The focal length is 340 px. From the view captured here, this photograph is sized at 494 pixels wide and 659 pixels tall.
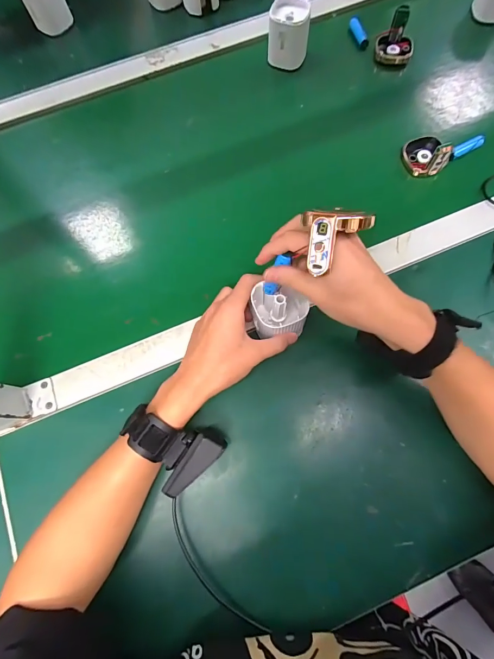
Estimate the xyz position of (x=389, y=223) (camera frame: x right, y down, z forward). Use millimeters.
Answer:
(191, -141, 451)

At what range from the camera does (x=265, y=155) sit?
0.500 meters

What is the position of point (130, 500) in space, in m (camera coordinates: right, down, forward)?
(-0.107, 0.156, 0.307)

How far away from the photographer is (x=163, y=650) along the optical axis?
30.0cm

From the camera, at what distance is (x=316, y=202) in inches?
18.93

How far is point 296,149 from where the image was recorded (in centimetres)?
50.1

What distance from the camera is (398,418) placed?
0.366 metres

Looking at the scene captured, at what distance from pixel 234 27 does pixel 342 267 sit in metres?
0.528

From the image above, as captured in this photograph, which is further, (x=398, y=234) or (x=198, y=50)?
(x=198, y=50)

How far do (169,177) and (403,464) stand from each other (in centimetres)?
46.8

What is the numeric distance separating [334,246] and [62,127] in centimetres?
48.9

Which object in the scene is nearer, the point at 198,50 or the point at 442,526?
the point at 442,526

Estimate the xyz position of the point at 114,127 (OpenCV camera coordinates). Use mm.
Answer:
(-200, -304, 508)

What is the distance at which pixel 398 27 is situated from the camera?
514 mm

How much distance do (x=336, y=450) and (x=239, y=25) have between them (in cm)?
66.2

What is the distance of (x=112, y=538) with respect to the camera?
0.298 metres

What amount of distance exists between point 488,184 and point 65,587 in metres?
0.637

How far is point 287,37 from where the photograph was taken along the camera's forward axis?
1.602ft

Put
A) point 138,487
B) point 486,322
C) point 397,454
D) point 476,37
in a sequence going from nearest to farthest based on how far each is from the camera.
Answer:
1. point 138,487
2. point 397,454
3. point 486,322
4. point 476,37

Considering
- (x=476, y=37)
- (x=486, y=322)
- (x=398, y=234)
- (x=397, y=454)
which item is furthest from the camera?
(x=476, y=37)

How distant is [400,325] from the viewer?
283mm

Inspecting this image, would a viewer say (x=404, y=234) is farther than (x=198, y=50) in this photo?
No

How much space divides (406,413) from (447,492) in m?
0.085
